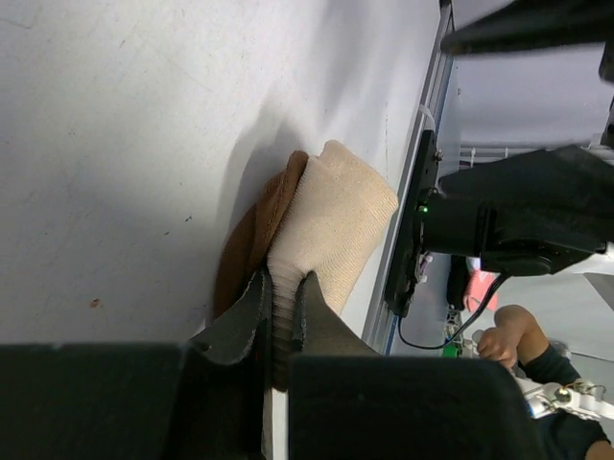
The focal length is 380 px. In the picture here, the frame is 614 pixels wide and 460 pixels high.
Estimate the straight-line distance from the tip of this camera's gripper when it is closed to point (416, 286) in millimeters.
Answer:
365

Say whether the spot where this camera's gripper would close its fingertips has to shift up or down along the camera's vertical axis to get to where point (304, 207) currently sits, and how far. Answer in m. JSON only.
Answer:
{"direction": "up", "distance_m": 0.027}

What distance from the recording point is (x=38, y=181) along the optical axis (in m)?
0.086

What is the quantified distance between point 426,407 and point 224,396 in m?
0.028

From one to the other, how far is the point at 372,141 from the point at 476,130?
0.470 meters

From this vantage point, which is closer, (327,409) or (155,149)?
(327,409)

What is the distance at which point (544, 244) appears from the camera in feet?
1.013

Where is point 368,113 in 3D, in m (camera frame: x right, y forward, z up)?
(0.045, 0.266, 0.084)

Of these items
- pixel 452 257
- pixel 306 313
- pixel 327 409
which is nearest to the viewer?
pixel 327 409

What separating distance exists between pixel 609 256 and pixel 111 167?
0.354 metres

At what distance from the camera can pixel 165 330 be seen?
12.4 centimetres

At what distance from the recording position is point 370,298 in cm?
31.9

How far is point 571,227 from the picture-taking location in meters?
0.160

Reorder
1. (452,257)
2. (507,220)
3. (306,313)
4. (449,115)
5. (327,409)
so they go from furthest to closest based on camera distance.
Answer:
(452,257) > (449,115) > (507,220) > (306,313) > (327,409)

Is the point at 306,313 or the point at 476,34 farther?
the point at 476,34

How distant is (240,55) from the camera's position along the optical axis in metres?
0.142

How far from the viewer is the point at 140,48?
10.5cm

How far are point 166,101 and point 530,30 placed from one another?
4.73 inches

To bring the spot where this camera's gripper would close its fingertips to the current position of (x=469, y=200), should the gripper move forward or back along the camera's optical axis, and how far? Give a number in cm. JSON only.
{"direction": "forward", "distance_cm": 2.5}

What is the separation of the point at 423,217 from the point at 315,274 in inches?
10.43

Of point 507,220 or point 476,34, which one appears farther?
point 507,220

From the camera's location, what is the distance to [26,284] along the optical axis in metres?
0.086

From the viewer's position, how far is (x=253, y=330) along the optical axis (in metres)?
0.086

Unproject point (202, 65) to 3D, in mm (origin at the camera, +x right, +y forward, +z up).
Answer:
(-35, 126, 56)

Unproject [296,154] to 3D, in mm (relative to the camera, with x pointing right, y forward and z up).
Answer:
(-3, 147, 30)

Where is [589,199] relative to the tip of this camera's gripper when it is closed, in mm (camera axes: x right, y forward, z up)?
(126, 8, 31)
